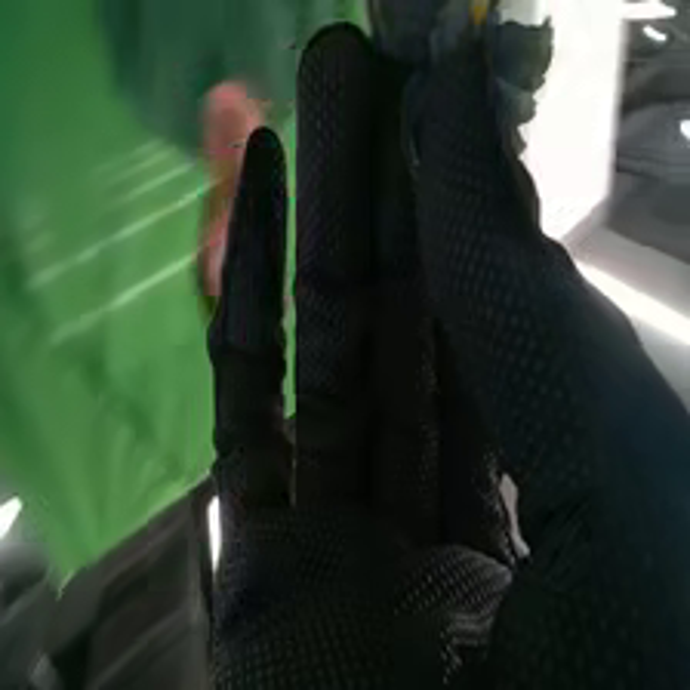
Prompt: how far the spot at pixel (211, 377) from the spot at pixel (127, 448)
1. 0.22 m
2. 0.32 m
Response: 2

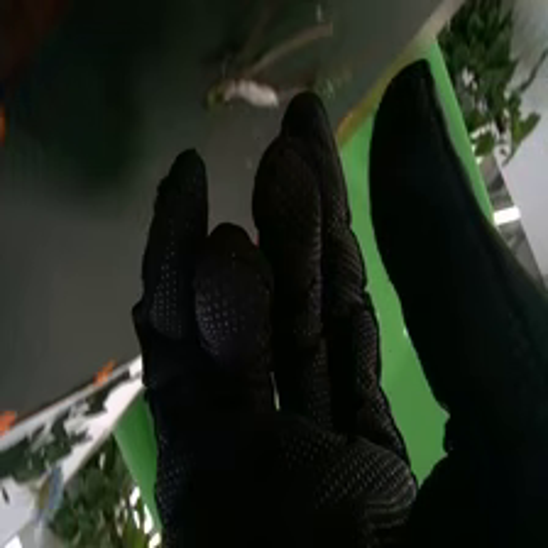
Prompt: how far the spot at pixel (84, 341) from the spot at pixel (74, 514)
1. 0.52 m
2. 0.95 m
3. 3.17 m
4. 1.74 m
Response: 3

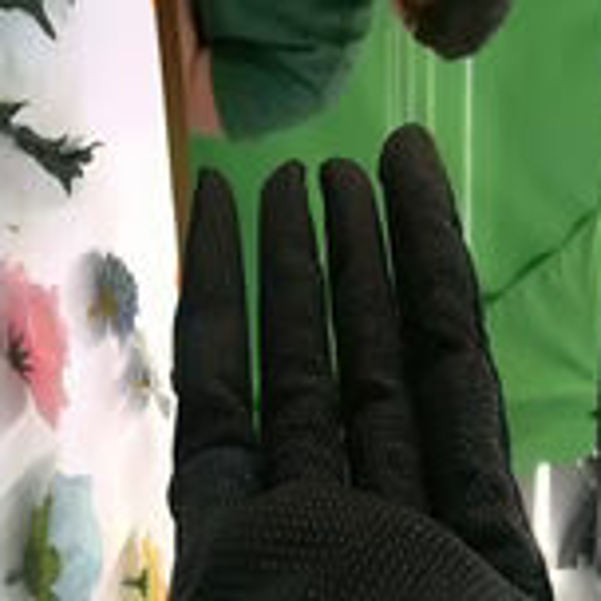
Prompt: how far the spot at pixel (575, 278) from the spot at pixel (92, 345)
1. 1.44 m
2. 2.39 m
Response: 1

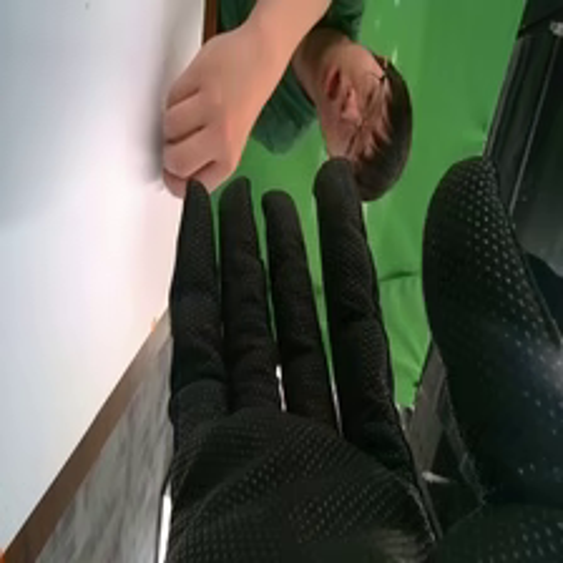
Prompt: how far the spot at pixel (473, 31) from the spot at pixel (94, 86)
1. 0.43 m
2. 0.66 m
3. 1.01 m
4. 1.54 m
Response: 4

